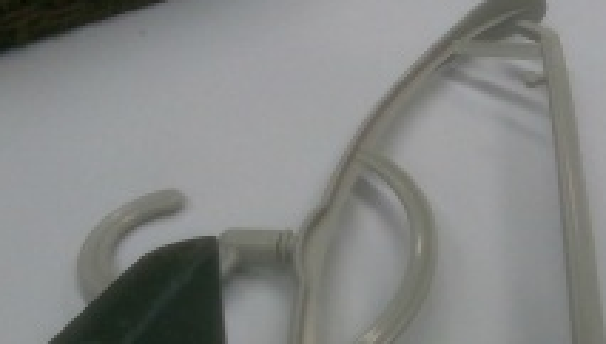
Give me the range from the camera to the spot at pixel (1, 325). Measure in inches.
Approx. 9.0 in.

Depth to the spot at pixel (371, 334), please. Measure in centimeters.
Approx. 20.0 cm.

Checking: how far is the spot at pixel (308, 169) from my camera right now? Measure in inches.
Approx. 11.1 in.

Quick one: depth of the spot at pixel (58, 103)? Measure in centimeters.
Approx. 32.3 cm.

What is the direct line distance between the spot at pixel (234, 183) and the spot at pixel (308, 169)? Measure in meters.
Approx. 0.033 m.

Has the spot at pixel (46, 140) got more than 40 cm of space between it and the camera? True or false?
False.

